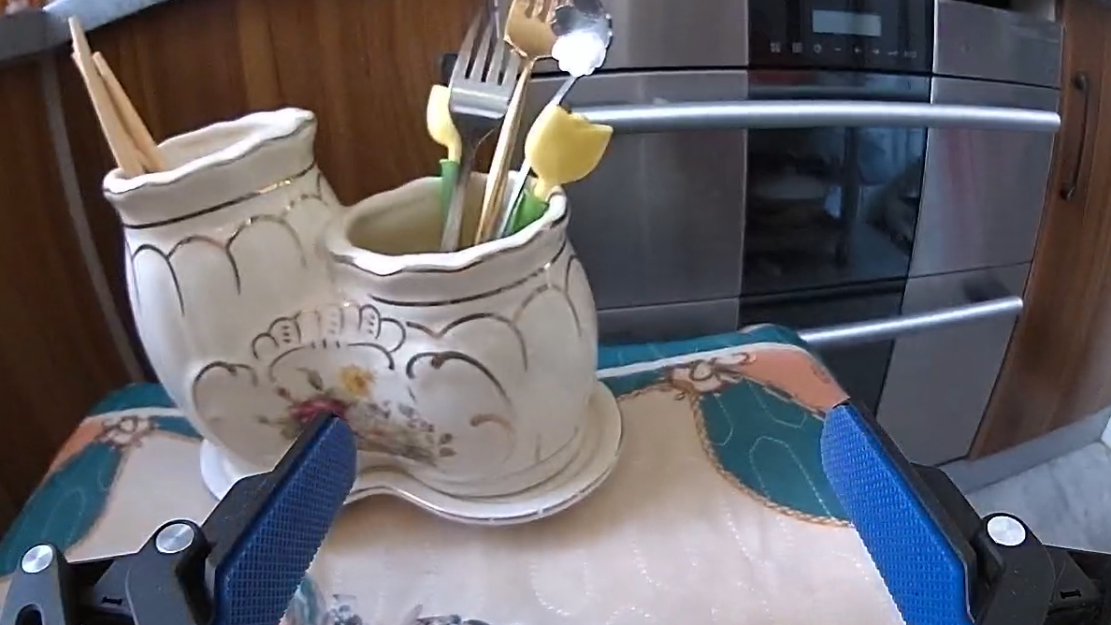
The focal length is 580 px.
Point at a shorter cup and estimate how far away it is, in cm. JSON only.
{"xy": [464, 298], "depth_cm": 15.8}
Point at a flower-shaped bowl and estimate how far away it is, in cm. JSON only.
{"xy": [581, 36], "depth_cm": 17.9}
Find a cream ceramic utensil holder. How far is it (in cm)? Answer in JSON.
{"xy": [366, 345], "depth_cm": 16.3}
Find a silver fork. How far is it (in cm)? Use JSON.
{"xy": [478, 83], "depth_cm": 20.3}
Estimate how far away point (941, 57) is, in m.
0.445
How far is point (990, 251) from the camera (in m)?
0.528
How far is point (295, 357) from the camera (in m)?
0.162
